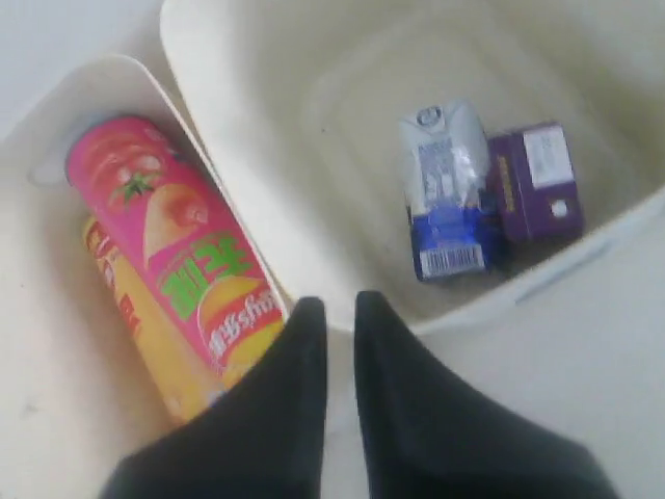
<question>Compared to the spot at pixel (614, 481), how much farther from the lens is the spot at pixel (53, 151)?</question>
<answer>About 3.1 inches.</answer>
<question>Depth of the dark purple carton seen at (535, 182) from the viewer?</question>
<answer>About 9.1 inches.</answer>
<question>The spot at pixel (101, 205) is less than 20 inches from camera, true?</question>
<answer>Yes.</answer>
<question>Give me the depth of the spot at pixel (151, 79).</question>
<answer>About 10.8 inches.</answer>
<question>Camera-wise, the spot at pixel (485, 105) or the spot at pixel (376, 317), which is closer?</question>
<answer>The spot at pixel (376, 317).</answer>
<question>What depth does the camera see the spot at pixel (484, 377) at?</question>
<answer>About 11.7 inches.</answer>
